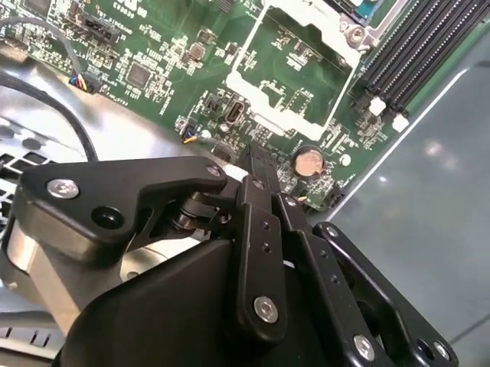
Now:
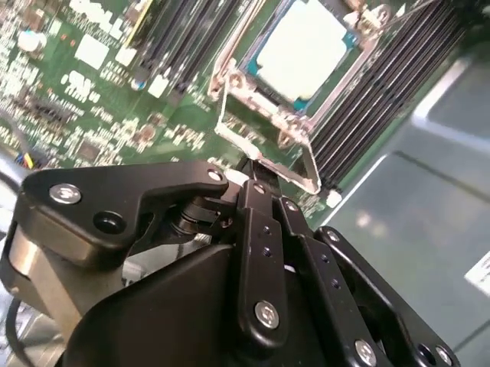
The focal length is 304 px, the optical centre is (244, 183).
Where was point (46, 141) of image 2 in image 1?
[97, 64]
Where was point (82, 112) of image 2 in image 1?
[130, 31]
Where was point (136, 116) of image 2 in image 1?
[185, 34]
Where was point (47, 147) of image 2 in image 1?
[98, 71]
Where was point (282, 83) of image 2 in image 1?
out of view
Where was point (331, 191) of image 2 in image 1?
[398, 115]
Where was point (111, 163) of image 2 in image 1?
[160, 89]
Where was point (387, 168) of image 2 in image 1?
[468, 84]
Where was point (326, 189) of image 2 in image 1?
[392, 112]
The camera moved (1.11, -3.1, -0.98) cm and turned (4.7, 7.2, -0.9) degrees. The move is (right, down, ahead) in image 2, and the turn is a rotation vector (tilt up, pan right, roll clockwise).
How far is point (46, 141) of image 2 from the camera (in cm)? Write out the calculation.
Same point in image 1: (97, 64)
Lens distortion: small
Without the rotation = (97, 64) rotated by (-4.7, -7.2, 0.9) degrees = (54, 82)
Parallax in y = 82 - 141 = -59 px
Pixels from centre = 82 - 183 = -101 px
Depth = (focal length · move down - pixels from centre · move ahead) / parallax = (304 · (-3.1) - (-101) · (-0.98)) / (-59) = (-942.4 - 98.98) / (-59) = -1041.38 / (-59) = 17.7 cm
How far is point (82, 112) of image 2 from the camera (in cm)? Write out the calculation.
Same point in image 1: (130, 31)
Lens distortion: small
Without the rotation = (130, 31) rotated by (-4.7, -7.2, 0.9) degrees = (92, 52)
Parallax in y = 52 - 112 = -60 px
Pixels from centre = 52 - 183 = -131 px
Depth = (focal length · move down - pixels from centre · move ahead) / parallax = (304 · (-3.1) - (-131) · (-0.98)) / (-60) = (-942.4 - 128.38) / (-60) = -1070.78 / (-60) = 17.8 cm
